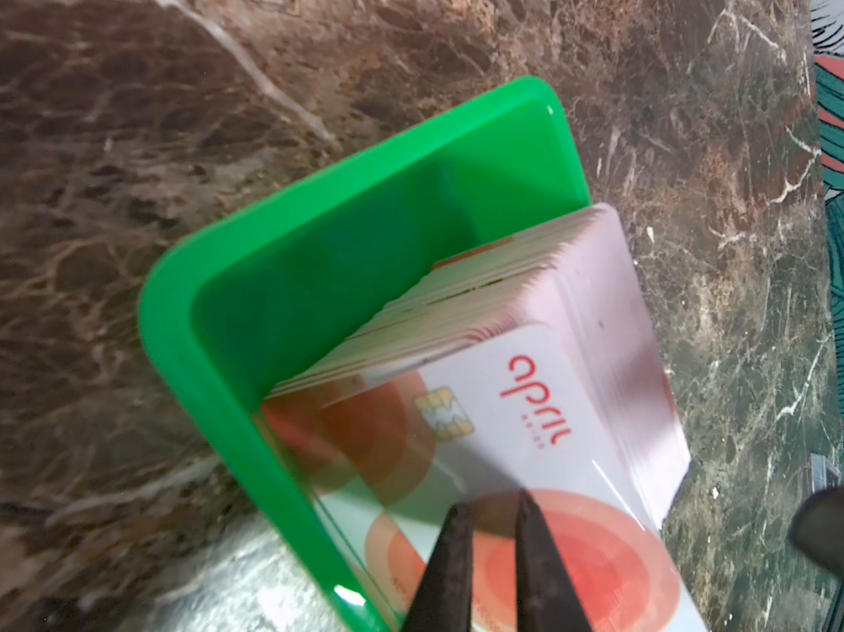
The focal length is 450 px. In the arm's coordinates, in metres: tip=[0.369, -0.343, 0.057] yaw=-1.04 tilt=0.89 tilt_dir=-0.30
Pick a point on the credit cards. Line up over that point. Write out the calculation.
Credit cards: at (486, 433)
Where the gripper would land: (489, 526)
Gap right in the picture: about -0.012 m
Gap up in the picture: about 0.022 m
Picture right, in the arm's axes = (cos(yaw), sin(yaw)) = (cos(-1.04), sin(-1.04)) = (0.506, -0.862)
Picture up, in the arm's axes = (-sin(yaw), cos(yaw)) = (0.862, 0.506)
Move = gap right * picture right + gap up * picture up = -0.012 * (0.506, -0.862) + 0.022 * (0.862, 0.506) = (0.013, 0.021) m
Goal = tip + move = (0.369, -0.343) + (0.013, 0.021) = (0.382, -0.322) m
Distance to move = sqrt(0.013^2 + 0.021^2) = 0.025 m
Lined up before moving (within 0.02 m)? 0.025 >= 0.02, so no
